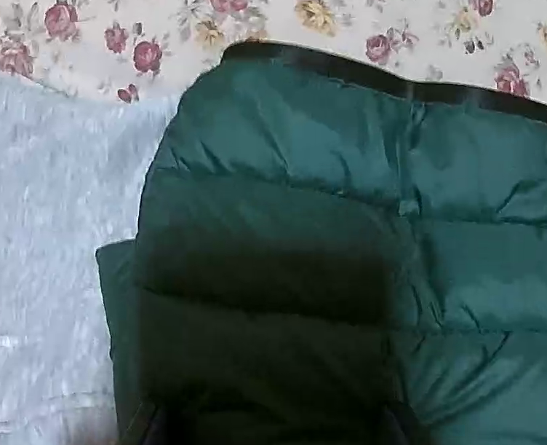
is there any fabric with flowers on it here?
yes, there's a cream fabric with pink roses along the top.
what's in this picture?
a dark green quilted, puffy item with black trim lies on a fuzzy pale blue fabric, with a cream floral fabric behind it.
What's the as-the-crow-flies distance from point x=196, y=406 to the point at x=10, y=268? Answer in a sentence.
Between point x=196, y=406 and the point at x=10, y=268, the distance is 150mm.
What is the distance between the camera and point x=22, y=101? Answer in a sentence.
From the lens, point x=22, y=101 is about 225mm away.
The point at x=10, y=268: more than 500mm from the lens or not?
no
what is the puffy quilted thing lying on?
a fuzzy pale blue fabric
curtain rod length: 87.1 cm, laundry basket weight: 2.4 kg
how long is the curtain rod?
the curtain rod is 87.1 cm long.
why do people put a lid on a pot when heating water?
it keeps the heat in so the water boils faster.
